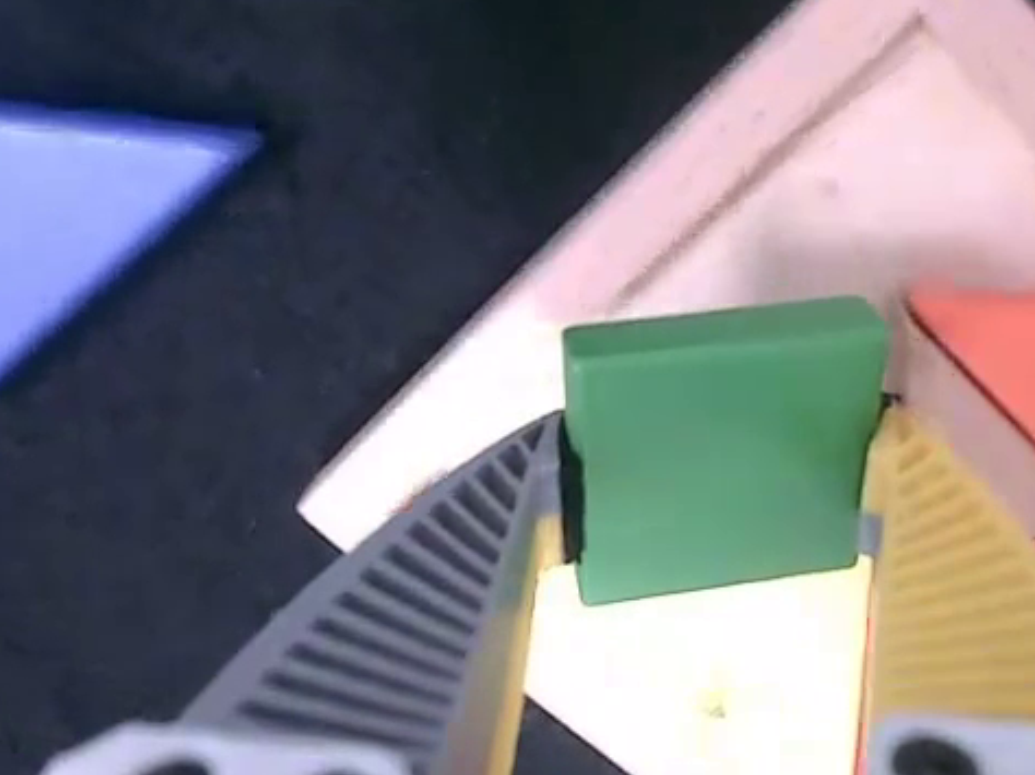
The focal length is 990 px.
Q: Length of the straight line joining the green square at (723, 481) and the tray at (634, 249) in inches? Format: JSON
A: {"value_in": 1.3}
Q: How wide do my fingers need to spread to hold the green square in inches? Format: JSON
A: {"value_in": 1.4}
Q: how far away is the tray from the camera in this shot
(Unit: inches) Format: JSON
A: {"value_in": 5.2}
